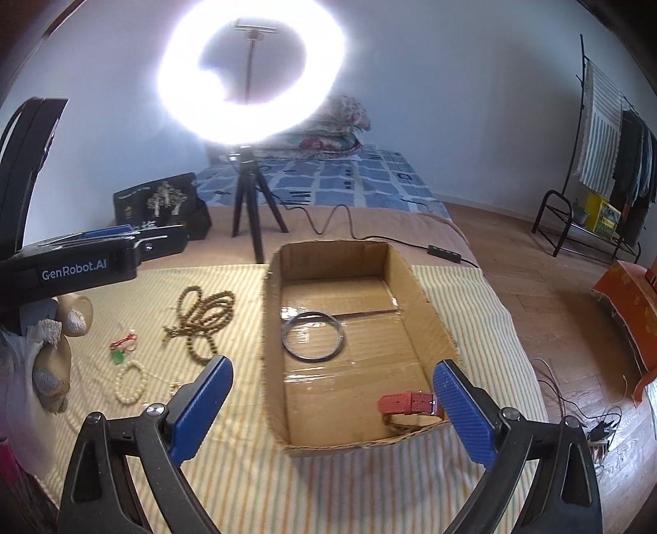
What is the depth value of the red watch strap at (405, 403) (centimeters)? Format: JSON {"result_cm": 18.2}
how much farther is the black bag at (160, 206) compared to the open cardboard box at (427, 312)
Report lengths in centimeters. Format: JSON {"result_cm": 15.9}
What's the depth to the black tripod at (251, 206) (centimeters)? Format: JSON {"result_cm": 39.7}
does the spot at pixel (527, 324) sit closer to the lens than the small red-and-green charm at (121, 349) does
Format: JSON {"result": false}
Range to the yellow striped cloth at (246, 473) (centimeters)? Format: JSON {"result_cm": 17.7}
